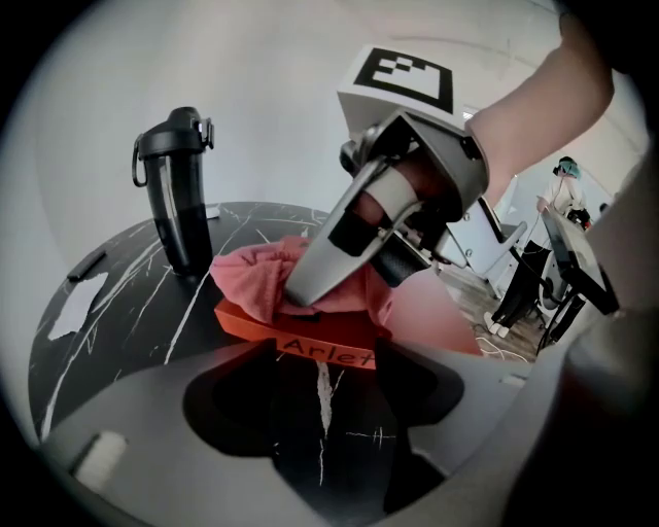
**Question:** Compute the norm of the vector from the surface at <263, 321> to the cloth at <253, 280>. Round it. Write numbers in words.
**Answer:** three centimetres

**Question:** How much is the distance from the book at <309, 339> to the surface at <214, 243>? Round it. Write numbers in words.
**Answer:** twenty-seven centimetres

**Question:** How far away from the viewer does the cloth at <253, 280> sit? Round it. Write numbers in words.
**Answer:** eleven centimetres

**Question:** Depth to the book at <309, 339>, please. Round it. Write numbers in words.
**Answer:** eleven centimetres

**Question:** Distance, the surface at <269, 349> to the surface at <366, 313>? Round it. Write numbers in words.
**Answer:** nine centimetres

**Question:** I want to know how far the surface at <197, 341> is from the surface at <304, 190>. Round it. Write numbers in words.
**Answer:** one hundred eighteen centimetres

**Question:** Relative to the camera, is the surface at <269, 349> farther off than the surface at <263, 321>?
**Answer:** no

